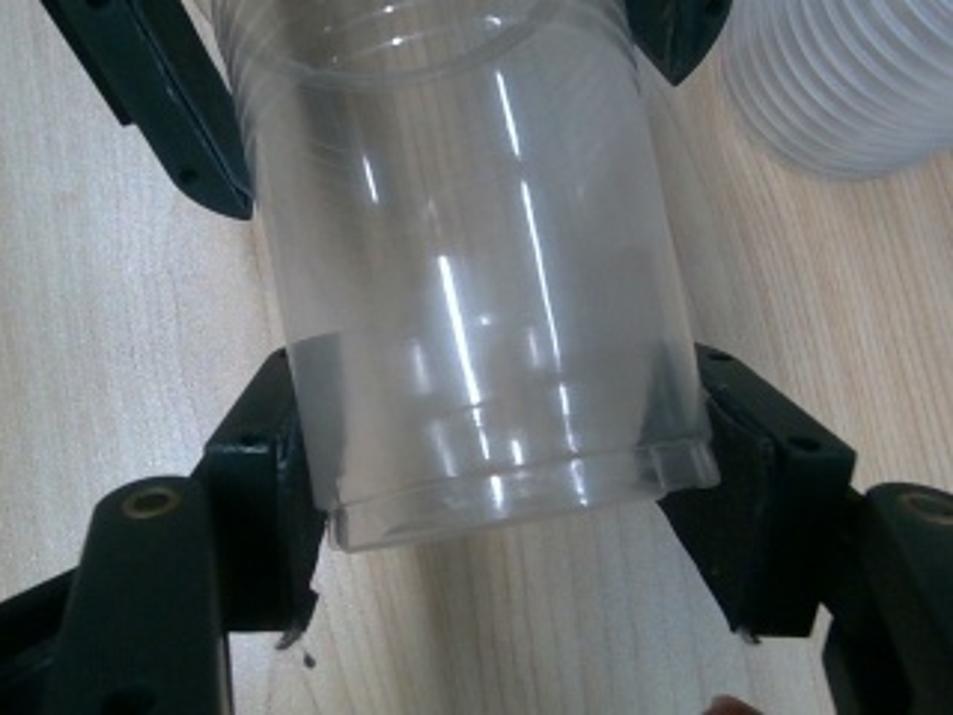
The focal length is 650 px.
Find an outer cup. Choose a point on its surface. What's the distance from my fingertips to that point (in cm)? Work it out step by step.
Where the fingertips would meet: at (481, 394), depth ~ 11.2 cm
Outer cup: at (451, 156), depth ~ 7.5 cm
Ahead = object depth - fingertip depth = 7.5 - 11.2 = -3.7 cm
Right of the fingertips ~ -0.6 cm
Down from the fingertips ~ -3.0 cm
Distance = sqrt(ahead**2 + right**2 + down**2) = sqrt((-3.7)**2 + (-0.6)**2 + (-3.0)**2) = 4.8 cm
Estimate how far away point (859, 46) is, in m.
0.137
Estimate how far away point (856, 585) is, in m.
0.066
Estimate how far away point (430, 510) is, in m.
0.073
